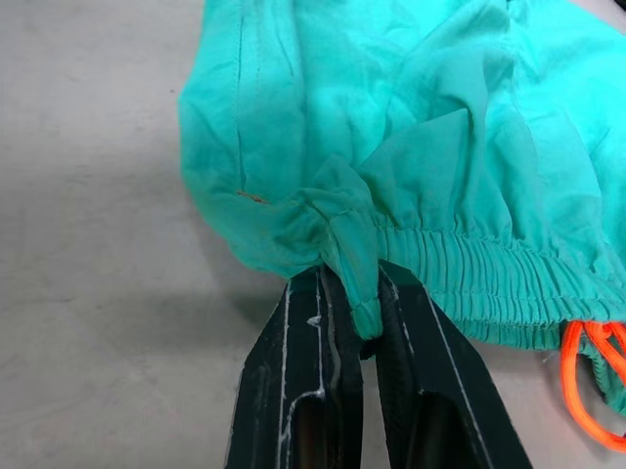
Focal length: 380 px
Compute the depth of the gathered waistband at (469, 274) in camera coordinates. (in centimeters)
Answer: About 11.1 cm.
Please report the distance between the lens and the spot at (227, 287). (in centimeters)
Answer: I'd estimate 11.0 cm.
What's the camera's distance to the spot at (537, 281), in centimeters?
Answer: That's 11.8 cm.
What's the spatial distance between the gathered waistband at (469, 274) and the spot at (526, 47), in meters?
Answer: Roughly 0.150 m.
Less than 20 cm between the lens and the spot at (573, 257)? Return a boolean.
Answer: true
